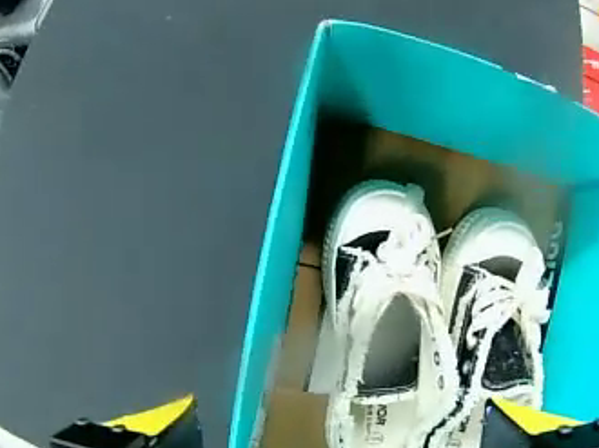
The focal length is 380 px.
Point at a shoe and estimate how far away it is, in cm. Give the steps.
Pixel: (392, 394)
Edges: (336, 337), (446, 334)
Size in pixels = √((446 − 336)² + (337 − 334)²) = 110 px
True size ≈ 7.8 cm
Depth = focal length × true size / size in pixels = 380 × 7.8 / 110 = 26.9 cm
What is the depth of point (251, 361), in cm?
18.7
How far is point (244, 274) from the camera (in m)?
0.328
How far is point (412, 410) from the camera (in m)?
0.313
